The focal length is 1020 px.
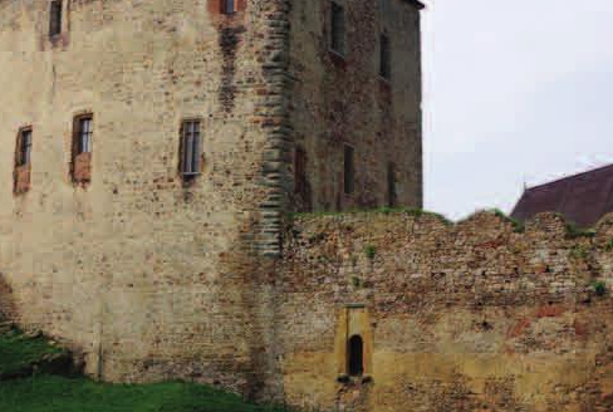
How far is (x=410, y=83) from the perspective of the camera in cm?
2924

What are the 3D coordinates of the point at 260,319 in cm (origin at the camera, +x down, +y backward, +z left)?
(254, -2277, 102)

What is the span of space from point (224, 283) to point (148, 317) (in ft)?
6.94

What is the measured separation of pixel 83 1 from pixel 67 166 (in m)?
4.36

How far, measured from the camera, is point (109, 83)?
1007 inches

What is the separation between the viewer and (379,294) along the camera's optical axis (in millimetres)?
21473

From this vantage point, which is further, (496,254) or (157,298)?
(157,298)

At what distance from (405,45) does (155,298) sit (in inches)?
423

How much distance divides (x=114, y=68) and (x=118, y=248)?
15.0 feet

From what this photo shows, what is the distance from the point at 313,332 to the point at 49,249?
26.3 ft

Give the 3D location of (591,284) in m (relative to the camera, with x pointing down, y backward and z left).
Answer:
(1.48, -19.11, -5.37)

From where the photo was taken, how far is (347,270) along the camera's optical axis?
2205 centimetres

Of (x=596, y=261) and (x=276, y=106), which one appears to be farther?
(x=276, y=106)

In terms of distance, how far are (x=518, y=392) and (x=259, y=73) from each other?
31.3 ft

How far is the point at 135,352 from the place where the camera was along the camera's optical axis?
2388 centimetres

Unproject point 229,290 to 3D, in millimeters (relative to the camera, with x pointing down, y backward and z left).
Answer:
(1921, -23100, 1752)

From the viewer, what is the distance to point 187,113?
956 inches

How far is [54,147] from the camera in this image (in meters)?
26.6

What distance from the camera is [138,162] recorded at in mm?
24717

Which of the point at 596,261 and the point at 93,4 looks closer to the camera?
the point at 596,261

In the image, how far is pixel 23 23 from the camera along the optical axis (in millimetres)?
28491
